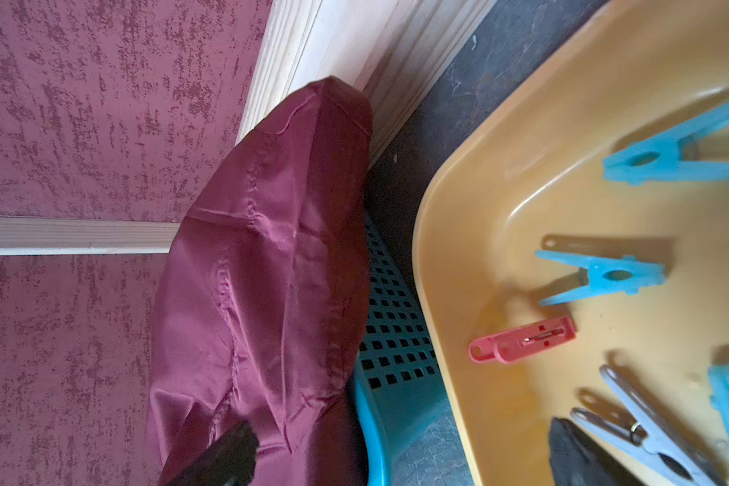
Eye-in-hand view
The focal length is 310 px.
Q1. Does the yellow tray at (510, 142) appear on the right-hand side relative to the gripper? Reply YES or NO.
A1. YES

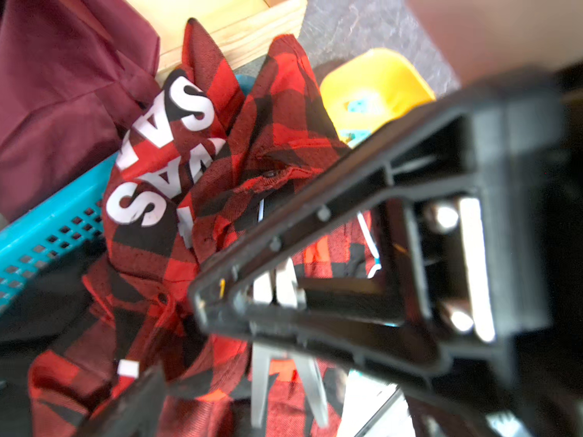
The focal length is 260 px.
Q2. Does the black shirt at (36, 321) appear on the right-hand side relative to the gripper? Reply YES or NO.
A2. NO

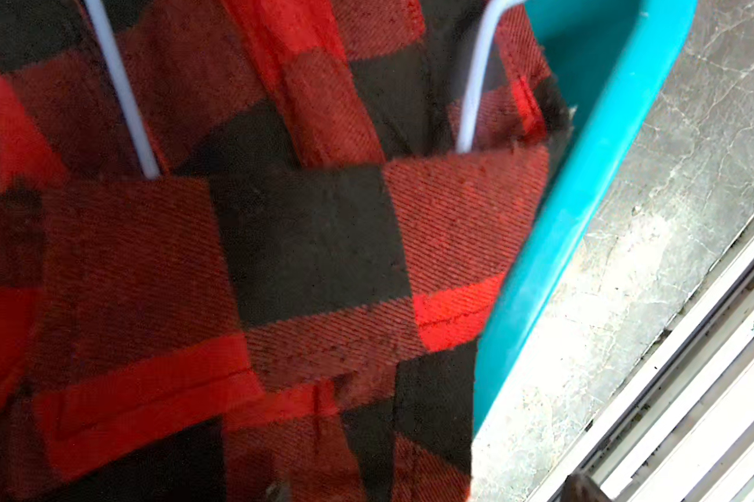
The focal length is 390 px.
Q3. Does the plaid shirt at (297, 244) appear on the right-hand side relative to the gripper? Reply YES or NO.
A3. NO

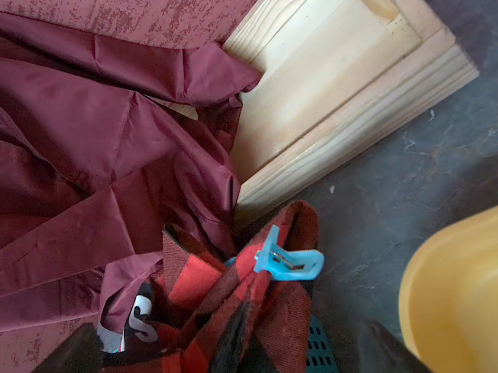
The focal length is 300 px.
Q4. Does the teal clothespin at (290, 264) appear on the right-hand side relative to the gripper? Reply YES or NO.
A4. YES

